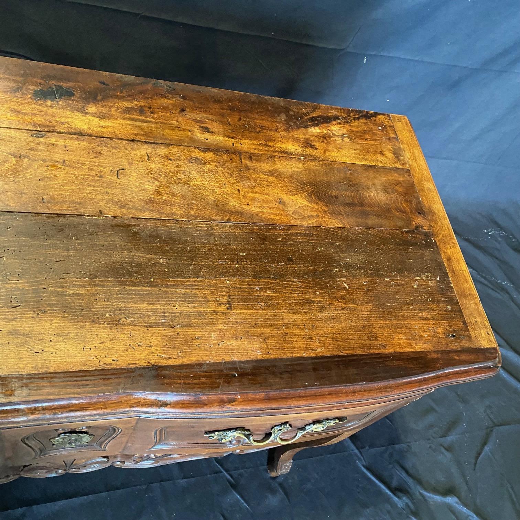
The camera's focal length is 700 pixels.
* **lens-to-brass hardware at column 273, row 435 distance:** 36.3 inches.
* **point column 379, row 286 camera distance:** 36.3 inches.
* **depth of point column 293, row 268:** 35.6 inches.
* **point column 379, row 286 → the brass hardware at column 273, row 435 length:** 9.5 inches.
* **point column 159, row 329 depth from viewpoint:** 32.0 inches.
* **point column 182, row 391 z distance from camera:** 30.7 inches.
